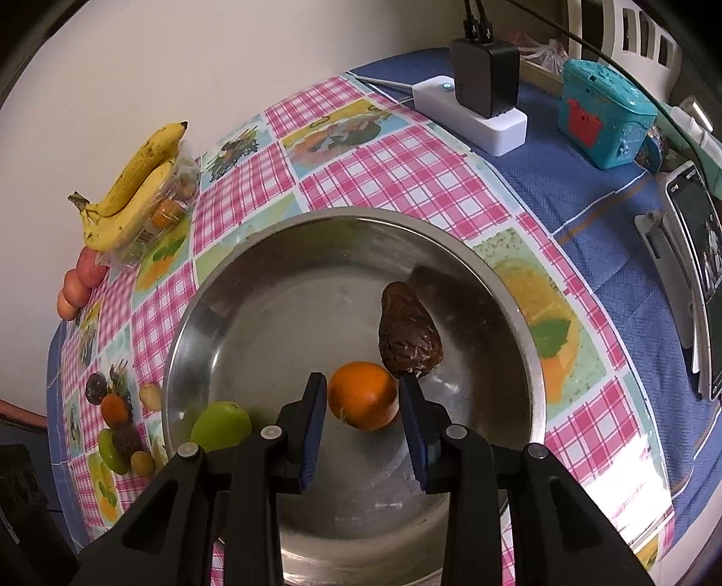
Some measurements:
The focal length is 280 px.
After a quarter turn to the left, which edge would the green fruit at pixel (221, 426) be closer to, the bottom or top? Bottom
If the photo is flipped horizontally, on which side of the dark brown fruit at pixel (409, 341) would the green fruit at pixel (221, 426) appear: left or right? Right
